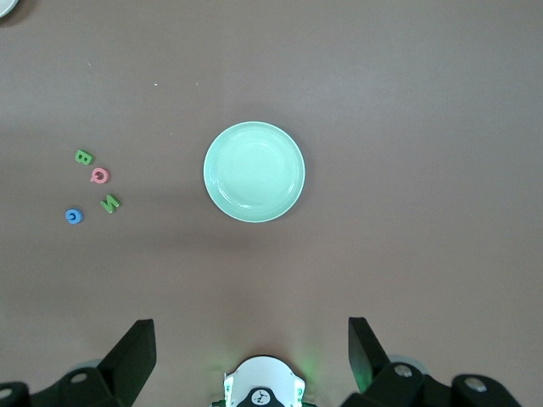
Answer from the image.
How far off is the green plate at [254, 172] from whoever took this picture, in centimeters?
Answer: 66.3 centimeters
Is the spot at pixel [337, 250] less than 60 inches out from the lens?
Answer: yep
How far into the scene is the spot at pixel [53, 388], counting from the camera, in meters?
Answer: 0.099 meters
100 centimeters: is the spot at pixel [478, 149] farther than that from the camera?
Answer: nope
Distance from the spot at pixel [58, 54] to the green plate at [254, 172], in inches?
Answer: 17.4 inches
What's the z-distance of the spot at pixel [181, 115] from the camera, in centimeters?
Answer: 64.9 centimeters
